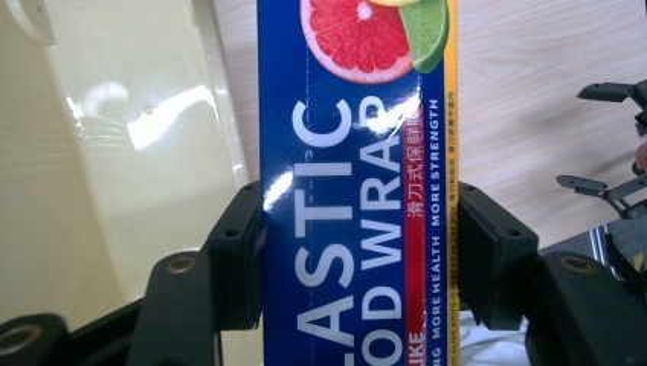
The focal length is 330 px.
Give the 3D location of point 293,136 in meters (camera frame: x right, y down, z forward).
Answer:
(-0.008, -0.012, 0.084)

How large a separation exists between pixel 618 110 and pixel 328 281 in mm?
544

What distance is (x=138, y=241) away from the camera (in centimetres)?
32.6

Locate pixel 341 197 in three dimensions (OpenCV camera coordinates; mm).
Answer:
(4, 4, 84)

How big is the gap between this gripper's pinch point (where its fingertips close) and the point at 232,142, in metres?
0.108

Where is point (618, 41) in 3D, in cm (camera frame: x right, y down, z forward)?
(38.2, -18.3, 42.7)

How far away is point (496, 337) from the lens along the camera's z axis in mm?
476

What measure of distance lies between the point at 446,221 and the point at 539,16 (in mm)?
442

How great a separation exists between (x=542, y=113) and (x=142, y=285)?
0.503 meters

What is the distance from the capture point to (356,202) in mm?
84

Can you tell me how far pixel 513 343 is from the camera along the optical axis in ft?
1.541

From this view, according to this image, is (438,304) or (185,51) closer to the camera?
(438,304)

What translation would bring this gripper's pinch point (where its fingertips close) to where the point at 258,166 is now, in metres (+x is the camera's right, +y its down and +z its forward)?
(-0.077, -0.024, 0.231)

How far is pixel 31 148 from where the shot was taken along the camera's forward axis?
247 millimetres

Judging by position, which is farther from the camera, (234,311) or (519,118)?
(519,118)

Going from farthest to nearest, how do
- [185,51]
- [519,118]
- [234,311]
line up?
[519,118] → [185,51] → [234,311]

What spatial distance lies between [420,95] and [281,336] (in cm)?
7.1

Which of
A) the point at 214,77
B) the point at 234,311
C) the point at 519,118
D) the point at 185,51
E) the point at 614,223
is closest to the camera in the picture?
the point at 234,311

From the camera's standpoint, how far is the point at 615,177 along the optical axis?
1.478 ft

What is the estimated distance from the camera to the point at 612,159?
446 mm

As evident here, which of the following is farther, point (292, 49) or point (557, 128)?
point (557, 128)

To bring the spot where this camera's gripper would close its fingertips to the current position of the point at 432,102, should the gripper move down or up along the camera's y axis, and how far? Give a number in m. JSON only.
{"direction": "up", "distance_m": 0.028}

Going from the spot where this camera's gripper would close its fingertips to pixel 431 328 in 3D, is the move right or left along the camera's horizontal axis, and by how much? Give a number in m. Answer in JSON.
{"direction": "right", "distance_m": 0.018}

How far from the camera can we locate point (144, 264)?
32.9cm

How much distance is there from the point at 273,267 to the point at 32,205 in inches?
9.82

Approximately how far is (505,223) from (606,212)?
0.513 m

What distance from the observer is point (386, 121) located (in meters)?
0.085
